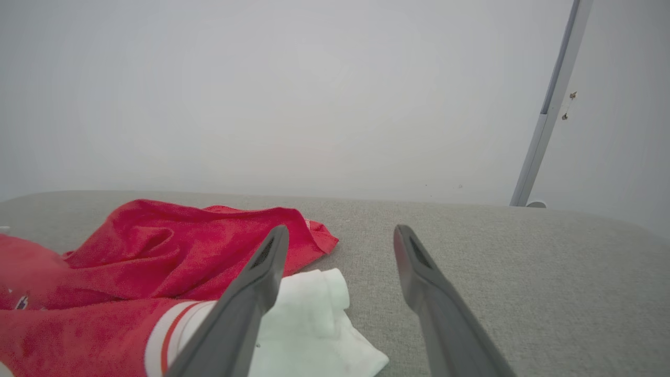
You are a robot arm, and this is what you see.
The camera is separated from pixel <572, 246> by 27.3 cm.
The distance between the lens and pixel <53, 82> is 50.5 cm.
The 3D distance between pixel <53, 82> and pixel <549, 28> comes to 91.2 cm.
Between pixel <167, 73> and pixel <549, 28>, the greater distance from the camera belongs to pixel <167, 73>.
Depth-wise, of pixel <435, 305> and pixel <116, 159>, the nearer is pixel <435, 305>.
